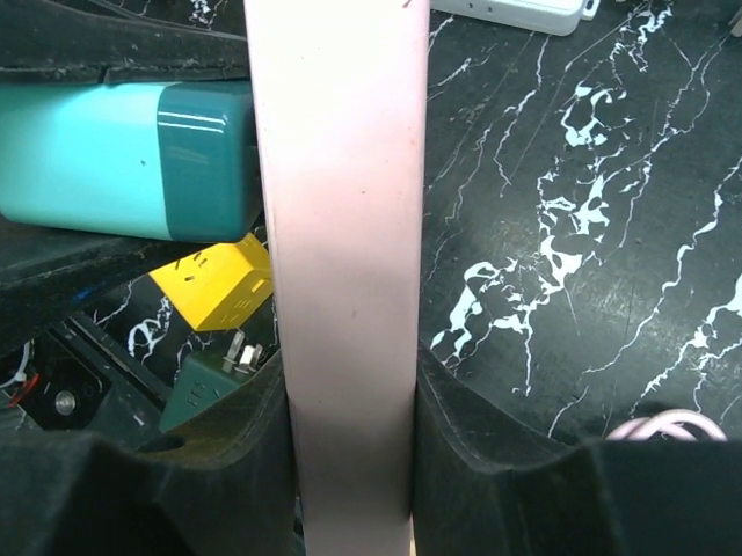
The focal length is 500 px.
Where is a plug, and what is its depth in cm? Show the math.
Position in the image: (101, 158)
Edge pixels: (114, 85), (117, 234)
Span in the image = √((117 - 114)² + (234 - 85)²) = 149 px
Physical span ≈ 2.5 cm
Distance from the camera = focal length × physical span / span in the image = 500 × 2.5 / 149 = 8.4 cm
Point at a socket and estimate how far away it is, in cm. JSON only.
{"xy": [339, 207], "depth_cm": 8.5}
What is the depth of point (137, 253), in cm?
9.5
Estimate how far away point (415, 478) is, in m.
0.119
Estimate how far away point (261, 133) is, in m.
0.080
